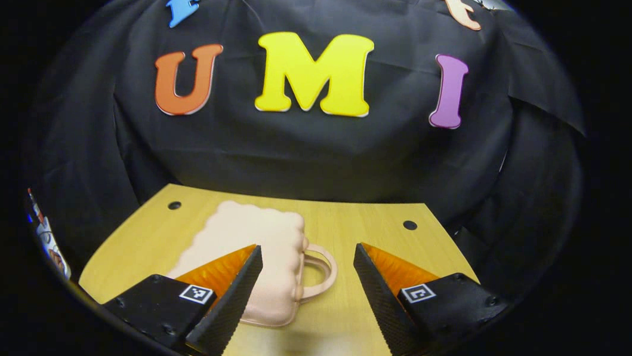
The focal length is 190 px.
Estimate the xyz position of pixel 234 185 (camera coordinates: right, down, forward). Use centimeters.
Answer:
(-29.6, 3.4, 64.7)

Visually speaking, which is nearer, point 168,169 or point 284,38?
point 284,38

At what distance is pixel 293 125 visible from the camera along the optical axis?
1.756ft

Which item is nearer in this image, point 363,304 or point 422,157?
point 363,304

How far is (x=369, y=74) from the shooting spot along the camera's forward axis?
44.7 cm

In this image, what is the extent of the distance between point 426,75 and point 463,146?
0.331m

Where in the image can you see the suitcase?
(266,248)

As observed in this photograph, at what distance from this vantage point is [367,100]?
1.591 feet

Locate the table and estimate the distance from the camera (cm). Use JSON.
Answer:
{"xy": [373, 230], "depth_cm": 53.3}

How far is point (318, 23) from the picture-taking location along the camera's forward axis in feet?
1.239

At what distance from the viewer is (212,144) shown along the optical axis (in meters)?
0.570

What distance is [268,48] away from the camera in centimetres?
42.2

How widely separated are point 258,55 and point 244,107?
0.623ft

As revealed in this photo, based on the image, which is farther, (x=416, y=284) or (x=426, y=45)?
(x=426, y=45)

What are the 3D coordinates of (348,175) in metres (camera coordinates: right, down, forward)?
(0.108, -0.009, 0.620)

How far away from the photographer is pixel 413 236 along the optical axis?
505 millimetres

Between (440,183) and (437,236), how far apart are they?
25.6 centimetres

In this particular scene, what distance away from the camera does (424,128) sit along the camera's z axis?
51.6 cm

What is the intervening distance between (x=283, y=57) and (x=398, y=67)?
33.5 cm
